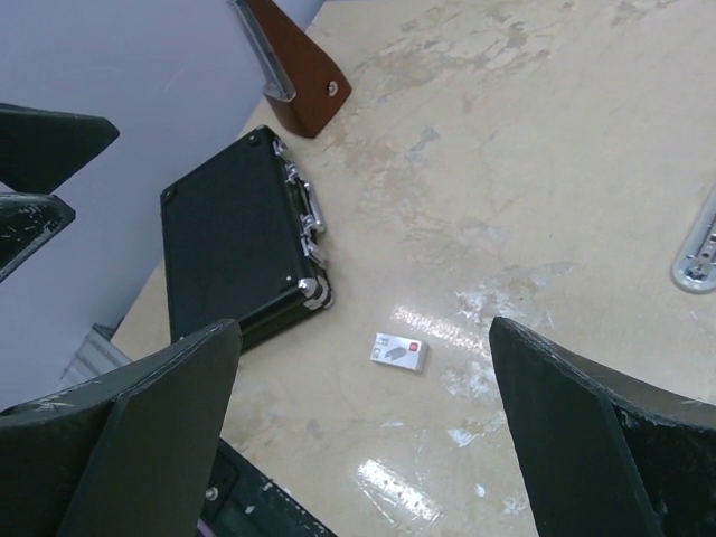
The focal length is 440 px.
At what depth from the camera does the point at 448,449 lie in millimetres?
410

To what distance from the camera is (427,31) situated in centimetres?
64.8

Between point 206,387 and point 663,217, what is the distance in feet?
1.445

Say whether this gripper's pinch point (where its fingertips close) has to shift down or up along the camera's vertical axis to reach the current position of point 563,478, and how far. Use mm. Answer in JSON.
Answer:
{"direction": "down", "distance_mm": 26}

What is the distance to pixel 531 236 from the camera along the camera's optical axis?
1.497ft

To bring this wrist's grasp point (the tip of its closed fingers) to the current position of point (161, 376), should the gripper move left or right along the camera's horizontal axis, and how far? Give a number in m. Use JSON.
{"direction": "left", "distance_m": 0.043}

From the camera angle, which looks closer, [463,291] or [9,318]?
[463,291]

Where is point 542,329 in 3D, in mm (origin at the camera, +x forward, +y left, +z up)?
(416, -166, -51)

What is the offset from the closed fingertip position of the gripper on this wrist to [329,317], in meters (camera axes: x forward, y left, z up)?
(0.375, 0.043, -0.032)

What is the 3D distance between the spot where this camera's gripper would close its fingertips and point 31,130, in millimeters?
231

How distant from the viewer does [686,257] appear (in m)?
0.385

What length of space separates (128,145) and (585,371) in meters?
0.723

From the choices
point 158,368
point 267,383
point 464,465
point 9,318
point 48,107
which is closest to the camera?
point 158,368

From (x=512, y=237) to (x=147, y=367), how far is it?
0.424 meters

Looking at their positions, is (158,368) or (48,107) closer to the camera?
(158,368)

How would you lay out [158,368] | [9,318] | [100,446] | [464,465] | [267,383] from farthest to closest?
1. [9,318]
2. [267,383]
3. [464,465]
4. [158,368]
5. [100,446]

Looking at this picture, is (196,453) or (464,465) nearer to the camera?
(196,453)

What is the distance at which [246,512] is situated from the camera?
465 millimetres

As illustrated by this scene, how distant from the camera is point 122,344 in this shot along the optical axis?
0.668 metres

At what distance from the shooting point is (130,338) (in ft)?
2.187

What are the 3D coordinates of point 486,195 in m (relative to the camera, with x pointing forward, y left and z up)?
(0.499, -0.135, 0.091)

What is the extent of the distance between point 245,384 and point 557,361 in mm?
490

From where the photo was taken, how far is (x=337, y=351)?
50.2 cm

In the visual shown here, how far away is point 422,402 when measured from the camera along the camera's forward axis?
43.8 cm

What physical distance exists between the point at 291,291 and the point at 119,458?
0.408 metres

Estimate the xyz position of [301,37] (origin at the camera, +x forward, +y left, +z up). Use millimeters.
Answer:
(572, 86, 312)

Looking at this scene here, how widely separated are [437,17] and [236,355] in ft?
2.189
